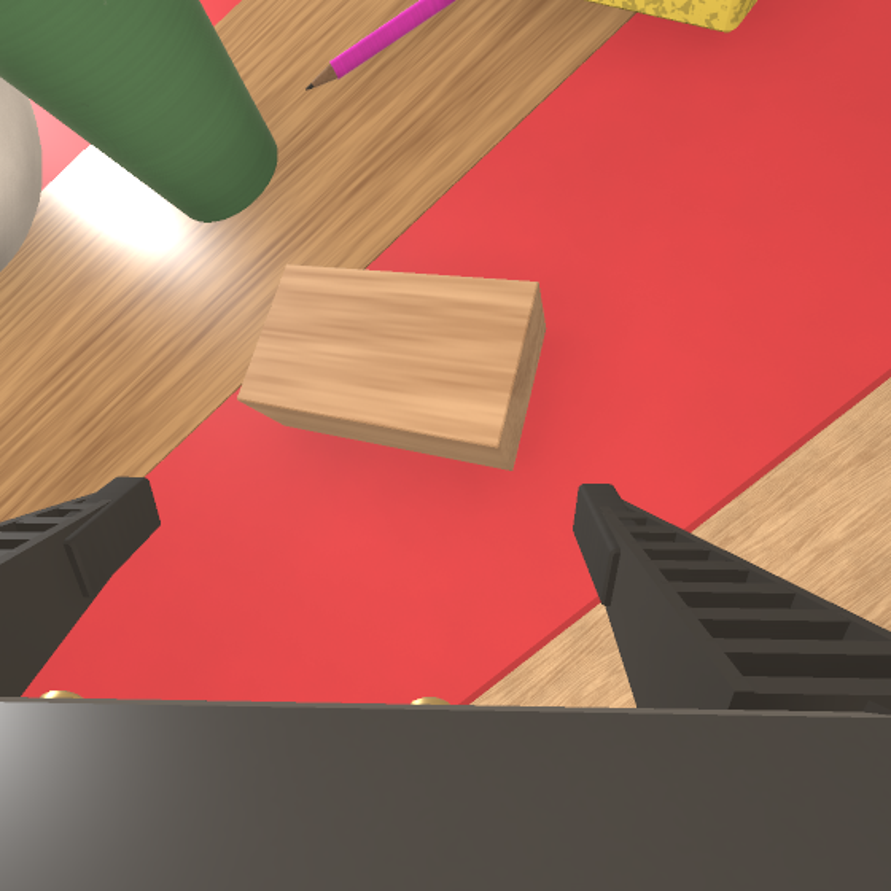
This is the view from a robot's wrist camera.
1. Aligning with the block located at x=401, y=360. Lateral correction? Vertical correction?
Right 0.3cm; up 1.8cm
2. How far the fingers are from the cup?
17.7cm
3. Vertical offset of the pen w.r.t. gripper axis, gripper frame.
Up 13.5cm
